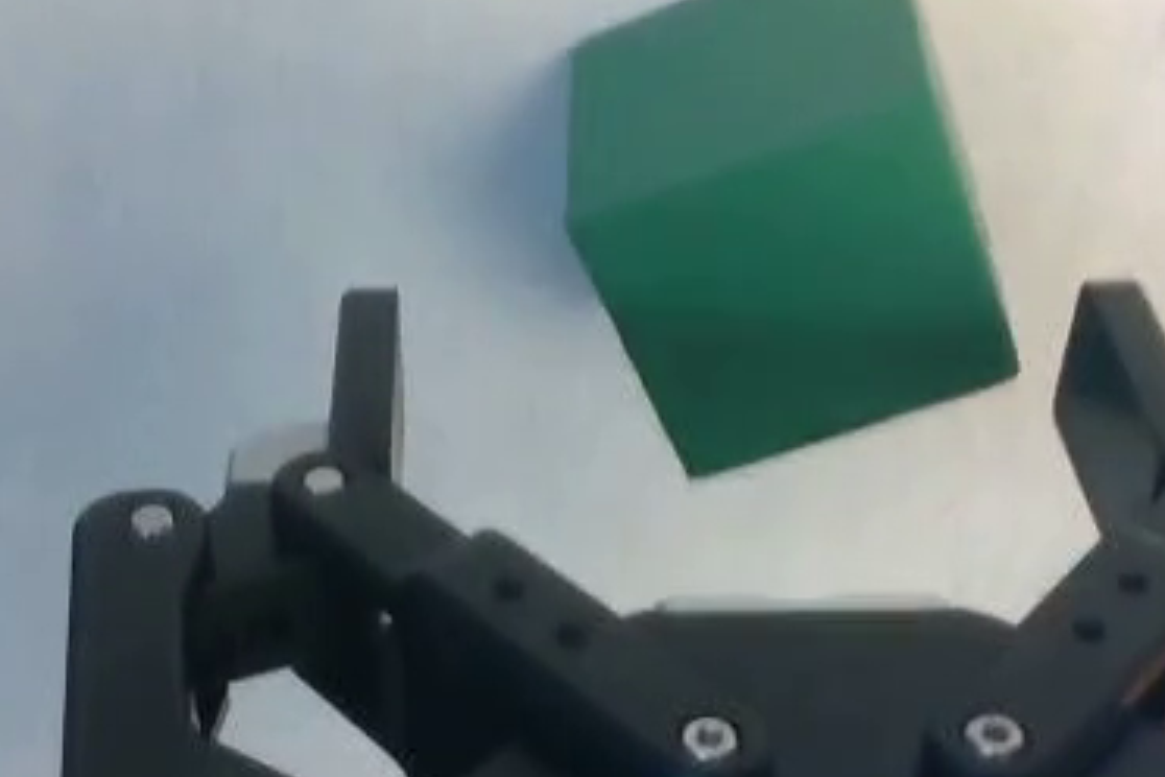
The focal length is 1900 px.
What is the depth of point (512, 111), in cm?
29.7
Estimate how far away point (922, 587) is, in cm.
35.9
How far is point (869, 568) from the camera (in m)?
0.356
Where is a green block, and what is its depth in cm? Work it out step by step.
Location: (768, 211)
Edges: (588, 264), (955, 147)
Apparent size = sqrt((955 - 588)^2 + (264 - 147)^2) = 385 px
Physical size ≈ 4.9 cm
Depth = focal length * physical size / apparent size = 1900 * 4.9 / 385 = 24.2 cm
